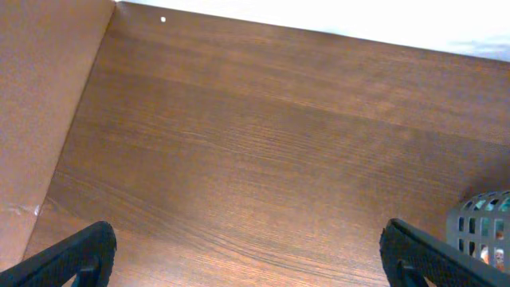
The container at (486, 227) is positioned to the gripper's right.
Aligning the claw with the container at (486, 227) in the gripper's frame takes 28.8 cm to the right and 16.2 cm down.
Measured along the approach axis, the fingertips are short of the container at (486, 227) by 17.1 cm.
